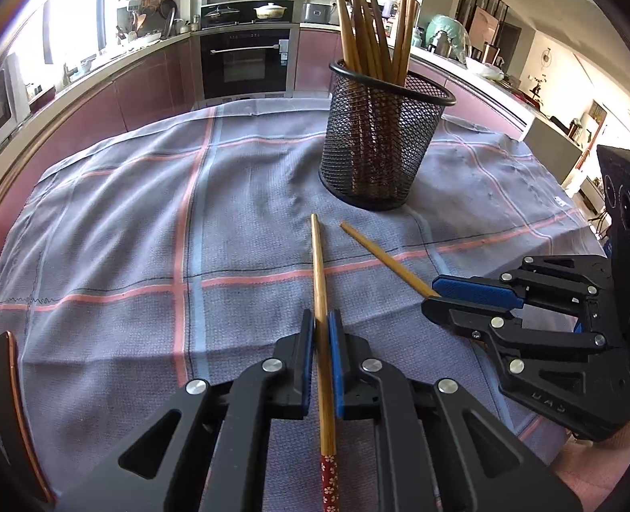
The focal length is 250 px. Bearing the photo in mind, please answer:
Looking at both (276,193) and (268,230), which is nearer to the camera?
(268,230)

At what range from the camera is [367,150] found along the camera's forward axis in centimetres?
14.7

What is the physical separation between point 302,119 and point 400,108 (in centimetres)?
16.1

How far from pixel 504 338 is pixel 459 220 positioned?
129mm

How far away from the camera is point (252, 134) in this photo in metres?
0.22

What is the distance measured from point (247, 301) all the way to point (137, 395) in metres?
0.08

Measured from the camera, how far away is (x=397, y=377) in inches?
2.77

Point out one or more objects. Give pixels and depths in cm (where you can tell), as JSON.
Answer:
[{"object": "black mesh cup", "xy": [381, 144]}, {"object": "oven", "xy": [245, 60], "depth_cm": 153.1}, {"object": "checked grey cloth", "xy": [117, 236], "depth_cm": 13.6}]

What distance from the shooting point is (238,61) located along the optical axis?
1.52 m

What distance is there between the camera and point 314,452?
8.8 centimetres

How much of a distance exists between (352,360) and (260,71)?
2318 mm

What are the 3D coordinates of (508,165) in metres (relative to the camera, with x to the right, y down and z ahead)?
(0.305, -0.144, 0.281)

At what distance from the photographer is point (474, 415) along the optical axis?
0.161 ft

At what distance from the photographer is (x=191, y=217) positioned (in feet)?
0.51

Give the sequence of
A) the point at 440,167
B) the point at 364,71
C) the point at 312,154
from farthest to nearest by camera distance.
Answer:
the point at 440,167 > the point at 312,154 > the point at 364,71

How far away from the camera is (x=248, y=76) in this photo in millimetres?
1677

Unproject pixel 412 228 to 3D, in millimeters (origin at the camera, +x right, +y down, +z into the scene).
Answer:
(72, -20, 173)

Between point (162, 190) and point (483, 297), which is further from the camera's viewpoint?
point (162, 190)
